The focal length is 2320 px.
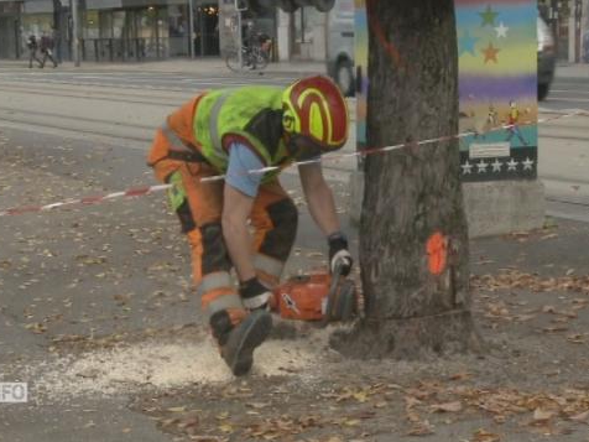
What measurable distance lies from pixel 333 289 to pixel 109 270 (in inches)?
224

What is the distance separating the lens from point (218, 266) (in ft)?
35.0

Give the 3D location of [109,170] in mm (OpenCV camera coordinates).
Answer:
(-2147, -589, 26941)

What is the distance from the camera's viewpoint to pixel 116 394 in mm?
10472

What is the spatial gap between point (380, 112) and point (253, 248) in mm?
1054

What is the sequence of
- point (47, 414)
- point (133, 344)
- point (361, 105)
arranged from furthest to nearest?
point (361, 105) > point (133, 344) > point (47, 414)

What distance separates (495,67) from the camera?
668 inches

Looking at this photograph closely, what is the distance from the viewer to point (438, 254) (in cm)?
1082

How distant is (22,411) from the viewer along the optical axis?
1015cm

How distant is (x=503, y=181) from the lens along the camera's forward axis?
57.6 ft

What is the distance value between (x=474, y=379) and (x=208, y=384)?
122 cm

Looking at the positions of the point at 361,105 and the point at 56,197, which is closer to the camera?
the point at 361,105

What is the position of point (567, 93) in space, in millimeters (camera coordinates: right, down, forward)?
(5541, -2588, 47189)

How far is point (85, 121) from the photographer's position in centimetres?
4110

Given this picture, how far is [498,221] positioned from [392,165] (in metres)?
6.76

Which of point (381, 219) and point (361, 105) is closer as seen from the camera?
point (381, 219)

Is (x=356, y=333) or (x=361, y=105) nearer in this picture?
(x=356, y=333)

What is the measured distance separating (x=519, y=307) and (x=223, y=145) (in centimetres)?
329

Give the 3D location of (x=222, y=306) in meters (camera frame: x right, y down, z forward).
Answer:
(-0.33, 0.39, 10.59)

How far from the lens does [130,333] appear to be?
12.7 metres

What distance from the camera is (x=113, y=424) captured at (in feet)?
31.7

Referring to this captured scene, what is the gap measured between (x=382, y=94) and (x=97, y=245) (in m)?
7.46

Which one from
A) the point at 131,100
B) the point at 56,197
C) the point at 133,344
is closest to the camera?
the point at 133,344
